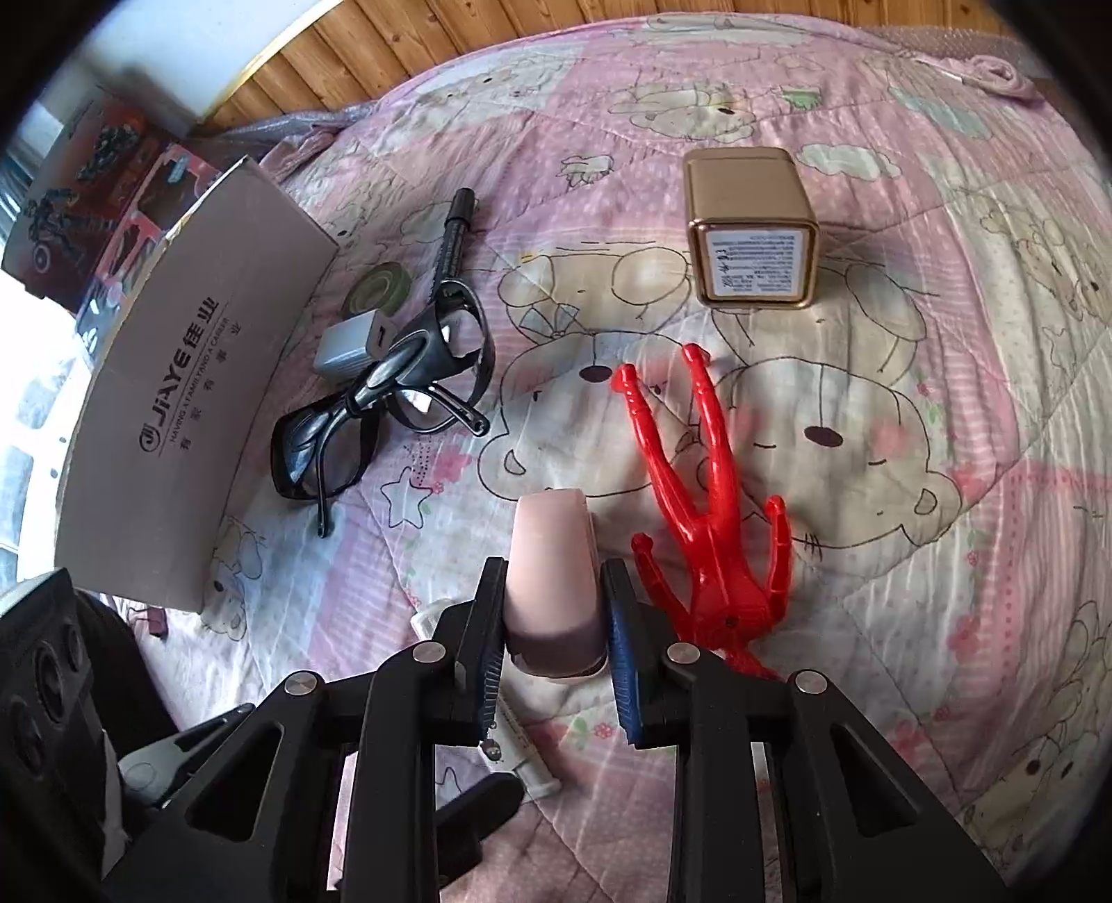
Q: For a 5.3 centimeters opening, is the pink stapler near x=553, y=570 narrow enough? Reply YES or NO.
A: YES
